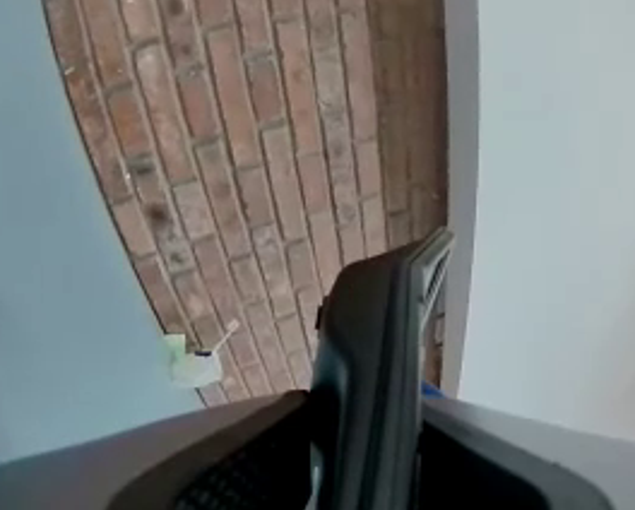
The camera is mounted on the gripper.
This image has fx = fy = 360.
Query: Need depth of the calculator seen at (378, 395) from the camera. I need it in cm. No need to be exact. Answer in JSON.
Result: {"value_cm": 9}
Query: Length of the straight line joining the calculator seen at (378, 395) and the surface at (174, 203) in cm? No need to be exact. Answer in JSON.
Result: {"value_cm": 64}
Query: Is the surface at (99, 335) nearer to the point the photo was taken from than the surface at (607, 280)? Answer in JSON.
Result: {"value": true}
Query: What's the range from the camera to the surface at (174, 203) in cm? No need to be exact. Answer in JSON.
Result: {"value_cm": 65}
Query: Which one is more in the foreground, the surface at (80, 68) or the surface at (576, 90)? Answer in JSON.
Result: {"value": "surface at (80, 68)"}
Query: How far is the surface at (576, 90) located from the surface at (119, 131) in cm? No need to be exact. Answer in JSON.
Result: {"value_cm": 89}
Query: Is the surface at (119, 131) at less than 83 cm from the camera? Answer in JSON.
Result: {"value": true}
